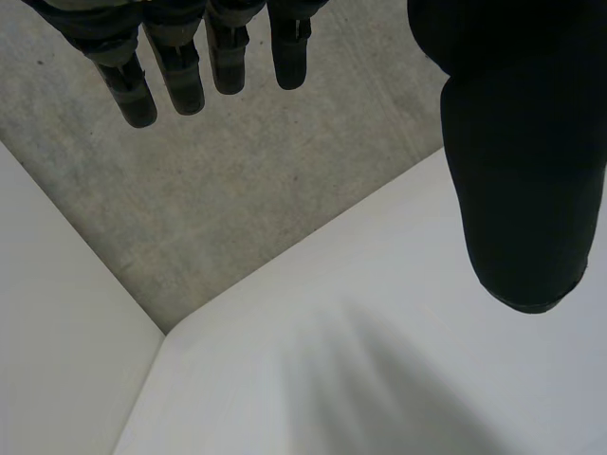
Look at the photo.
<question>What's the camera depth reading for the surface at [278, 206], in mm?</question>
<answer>Approximately 669 mm.</answer>
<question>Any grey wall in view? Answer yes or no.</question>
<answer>Yes.</answer>
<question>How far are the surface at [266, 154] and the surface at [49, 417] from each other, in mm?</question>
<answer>Approximately 464 mm.</answer>
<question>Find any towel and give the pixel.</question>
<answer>Not in frame.</answer>
